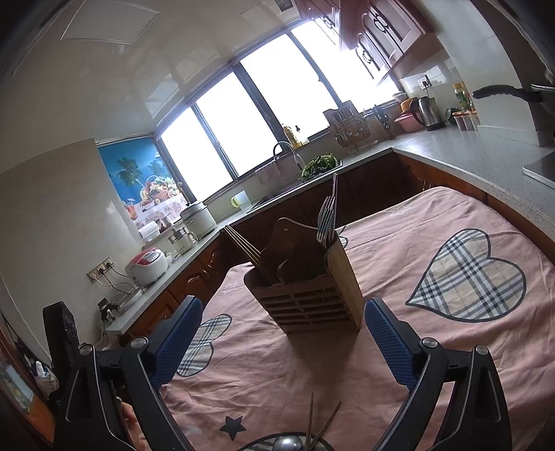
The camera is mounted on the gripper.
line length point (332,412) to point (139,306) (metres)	1.12
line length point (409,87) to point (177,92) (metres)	2.28
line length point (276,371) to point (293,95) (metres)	2.16
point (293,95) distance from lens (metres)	1.74
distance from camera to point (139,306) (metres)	0.92
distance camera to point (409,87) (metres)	1.26
